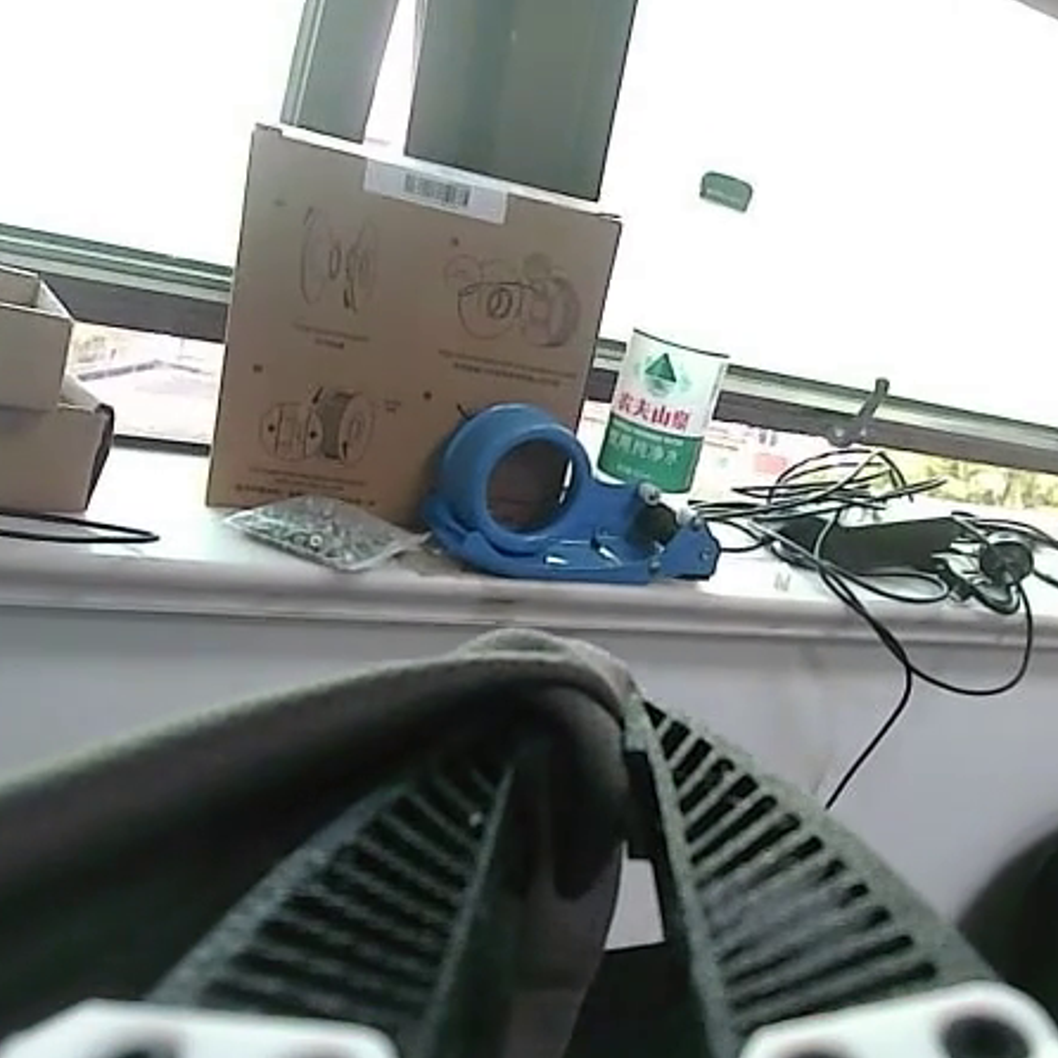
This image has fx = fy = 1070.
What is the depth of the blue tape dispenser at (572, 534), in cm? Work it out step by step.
Real size ≈ 12.7 cm
Edges: (443, 446), (643, 582)
Apparent size = √((643 - 443)² + (582 - 446)²) = 242 px
Depth = focal length × real size / apparent size = 1070 × 12.7 / 242 = 56.2 cm
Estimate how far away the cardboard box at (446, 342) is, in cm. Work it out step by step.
Real size ≈ 16.8 cm
Edges: (231, 314), (588, 362)
Apparent size = √((588 - 231)² + (362 - 314)²) = 360 px
Depth = focal length × real size / apparent size = 1070 × 16.8 / 360 = 49.9 cm
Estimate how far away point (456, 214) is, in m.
0.500
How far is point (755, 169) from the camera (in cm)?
83.1
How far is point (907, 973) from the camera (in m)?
0.085
